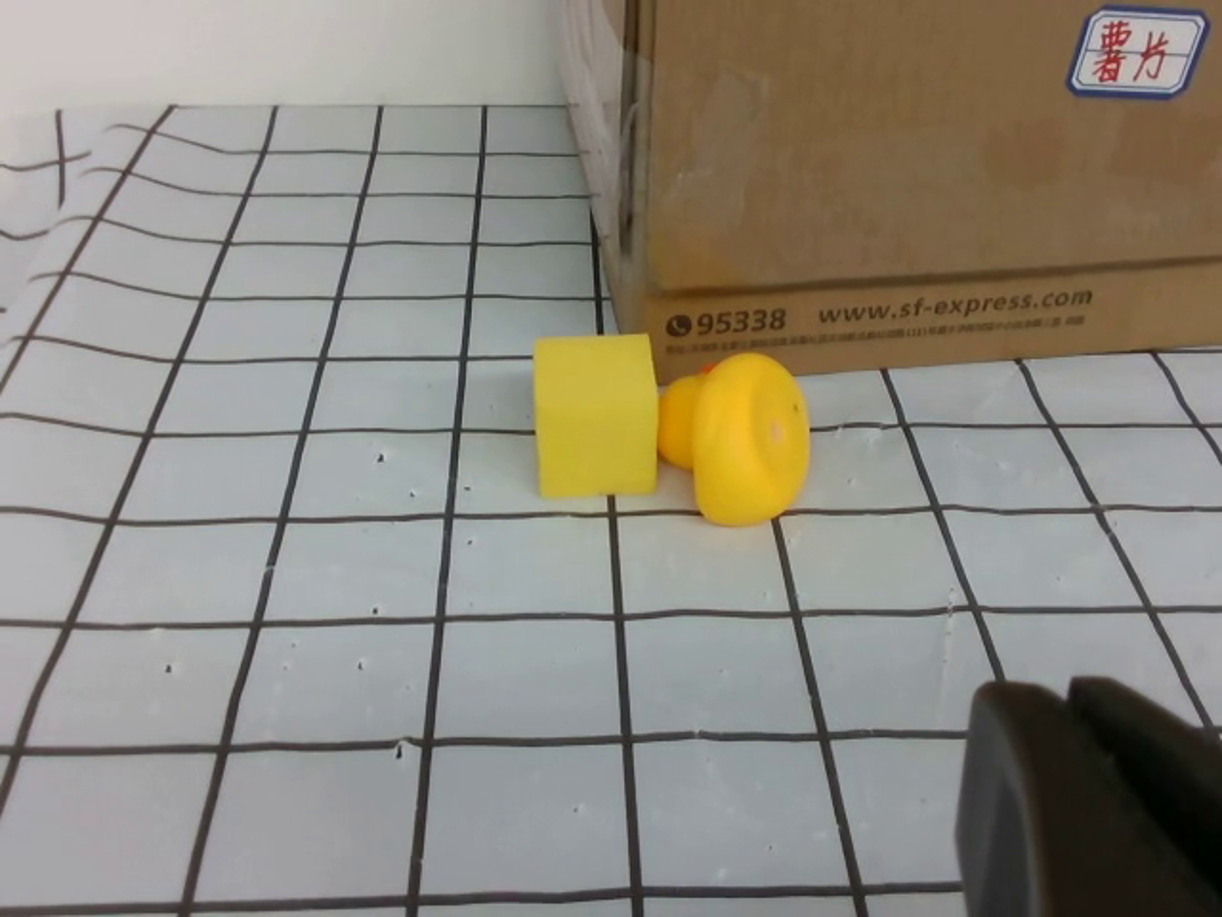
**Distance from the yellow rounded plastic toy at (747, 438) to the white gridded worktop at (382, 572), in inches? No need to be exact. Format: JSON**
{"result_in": 4}

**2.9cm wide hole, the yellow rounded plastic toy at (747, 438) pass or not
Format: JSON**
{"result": false}

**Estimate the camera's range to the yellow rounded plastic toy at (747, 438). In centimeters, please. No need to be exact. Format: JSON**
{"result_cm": 32}

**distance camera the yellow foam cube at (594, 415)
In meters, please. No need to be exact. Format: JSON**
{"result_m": 0.33}

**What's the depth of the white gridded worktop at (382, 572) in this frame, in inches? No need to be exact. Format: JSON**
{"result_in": 13}

